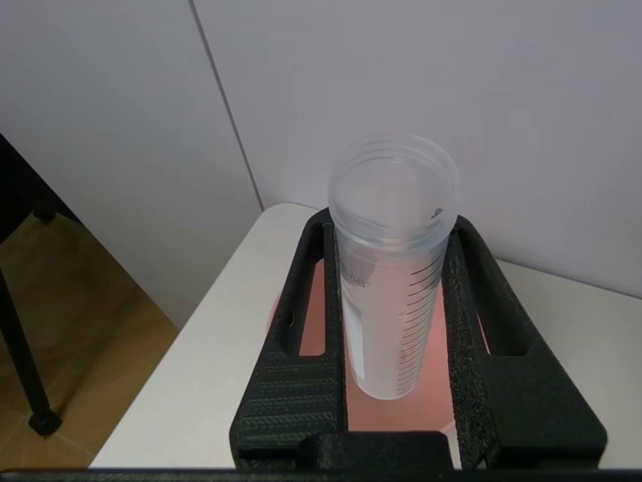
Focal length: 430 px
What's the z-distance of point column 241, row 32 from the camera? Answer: 12.2 inches
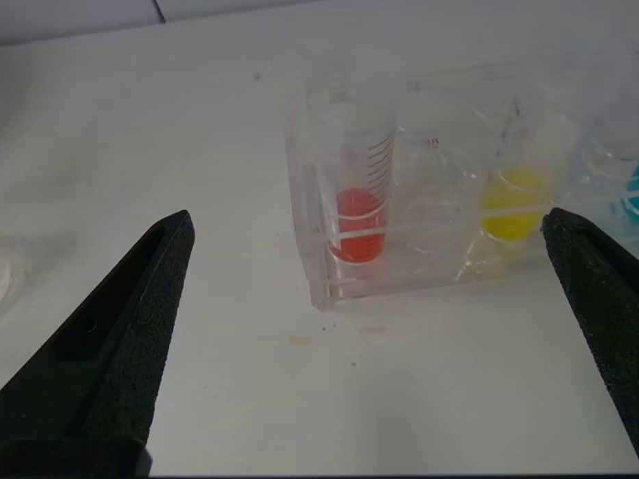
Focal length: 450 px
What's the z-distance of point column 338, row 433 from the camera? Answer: 8.3 inches
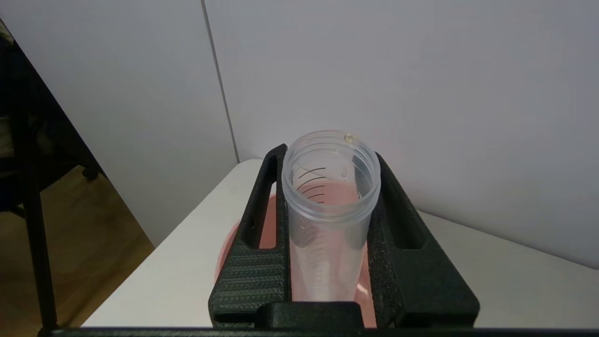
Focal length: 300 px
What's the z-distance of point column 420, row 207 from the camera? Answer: 12.8 inches
